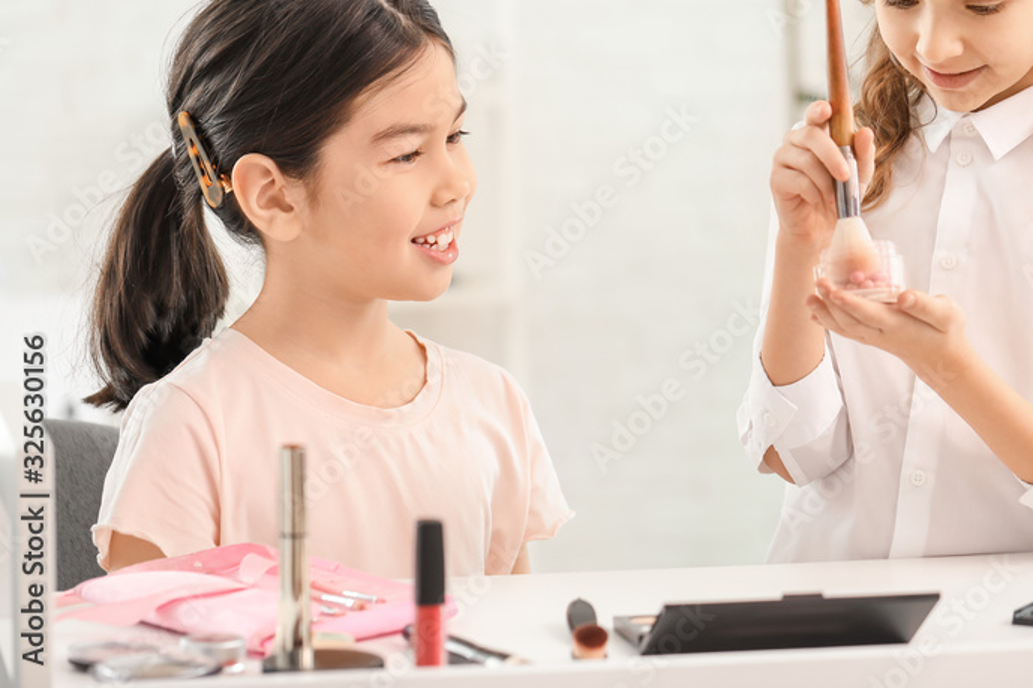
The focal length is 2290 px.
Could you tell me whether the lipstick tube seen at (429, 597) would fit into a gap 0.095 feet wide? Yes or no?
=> Yes
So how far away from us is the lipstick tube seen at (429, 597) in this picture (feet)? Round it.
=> 4 feet
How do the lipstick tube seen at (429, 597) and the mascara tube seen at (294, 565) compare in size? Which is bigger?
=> The mascara tube
